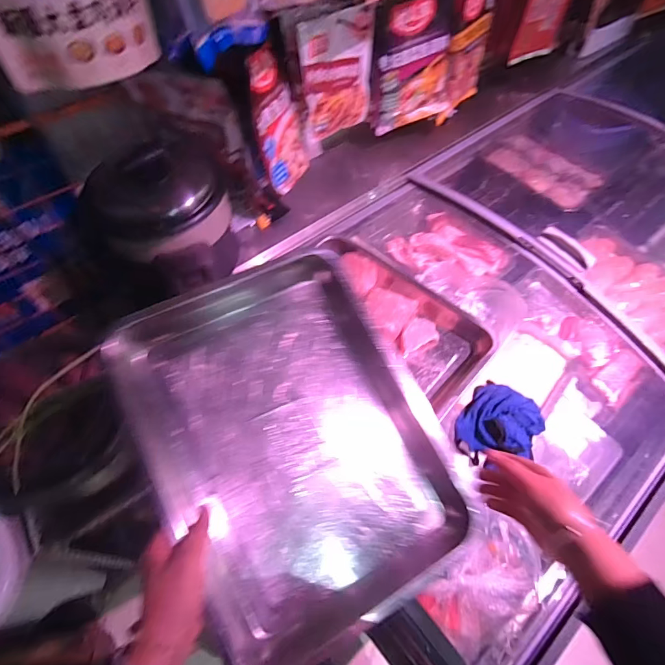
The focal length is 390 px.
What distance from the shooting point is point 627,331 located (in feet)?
2.40

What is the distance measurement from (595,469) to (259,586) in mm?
738

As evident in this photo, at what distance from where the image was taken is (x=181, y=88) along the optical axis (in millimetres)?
550

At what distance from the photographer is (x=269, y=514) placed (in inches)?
17.08

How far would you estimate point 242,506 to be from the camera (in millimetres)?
428

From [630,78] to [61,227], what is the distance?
1864 millimetres

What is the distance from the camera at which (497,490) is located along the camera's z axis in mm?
473

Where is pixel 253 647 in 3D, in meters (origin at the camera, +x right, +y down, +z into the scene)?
(-0.077, 0.308, 0.373)

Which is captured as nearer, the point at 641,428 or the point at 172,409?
the point at 172,409

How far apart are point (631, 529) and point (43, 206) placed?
107.8cm

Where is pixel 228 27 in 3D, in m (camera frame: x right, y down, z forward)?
(-0.128, -0.372, 0.494)

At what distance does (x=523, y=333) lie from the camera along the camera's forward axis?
89.8 cm

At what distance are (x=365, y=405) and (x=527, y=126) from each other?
1.27 meters

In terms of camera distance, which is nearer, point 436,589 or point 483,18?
point 436,589

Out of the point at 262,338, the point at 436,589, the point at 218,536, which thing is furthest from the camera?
the point at 436,589

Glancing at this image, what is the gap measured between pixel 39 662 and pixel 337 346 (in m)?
1.03

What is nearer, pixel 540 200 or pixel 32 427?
pixel 32 427

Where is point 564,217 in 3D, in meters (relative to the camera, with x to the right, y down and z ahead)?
(0.724, -0.357, 1.238)

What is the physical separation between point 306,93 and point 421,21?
28.7 cm

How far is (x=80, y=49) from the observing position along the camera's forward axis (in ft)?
1.42

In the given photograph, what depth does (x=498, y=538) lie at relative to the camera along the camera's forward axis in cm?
63.0

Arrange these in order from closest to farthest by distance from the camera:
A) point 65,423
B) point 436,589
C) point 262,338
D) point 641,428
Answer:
point 262,338 < point 436,589 < point 65,423 < point 641,428

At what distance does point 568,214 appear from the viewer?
1.24 m
